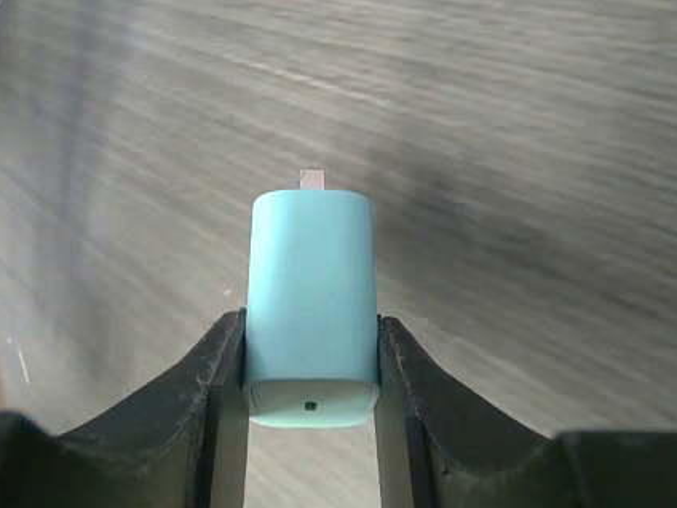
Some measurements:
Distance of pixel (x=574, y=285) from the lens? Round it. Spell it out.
five inches
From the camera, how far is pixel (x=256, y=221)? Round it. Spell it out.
five inches
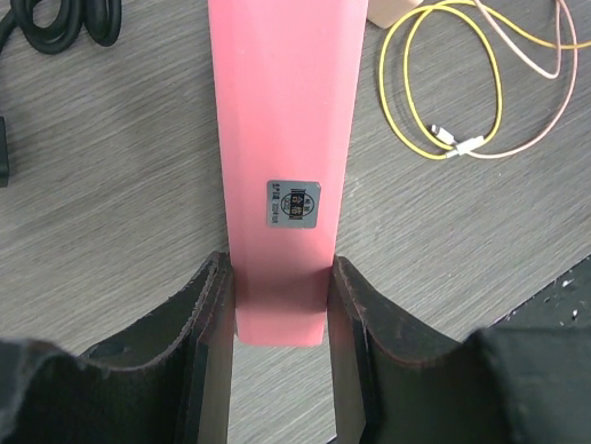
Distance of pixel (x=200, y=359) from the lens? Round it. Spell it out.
three inches
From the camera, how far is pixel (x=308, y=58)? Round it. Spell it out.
three inches
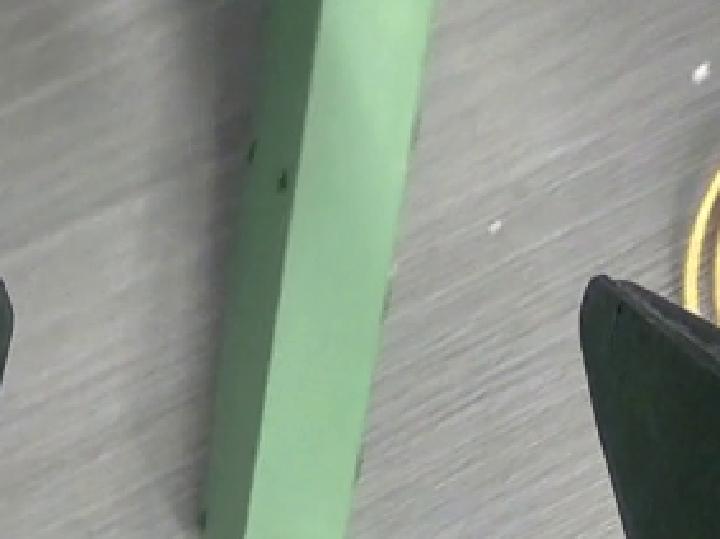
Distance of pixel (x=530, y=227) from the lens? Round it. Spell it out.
twelve inches
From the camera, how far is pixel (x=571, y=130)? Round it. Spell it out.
twelve inches
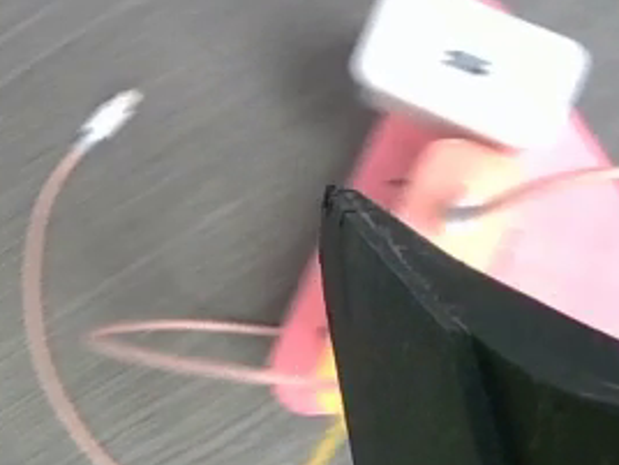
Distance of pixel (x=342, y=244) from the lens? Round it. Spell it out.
five inches
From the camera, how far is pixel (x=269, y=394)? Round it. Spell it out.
thirteen inches
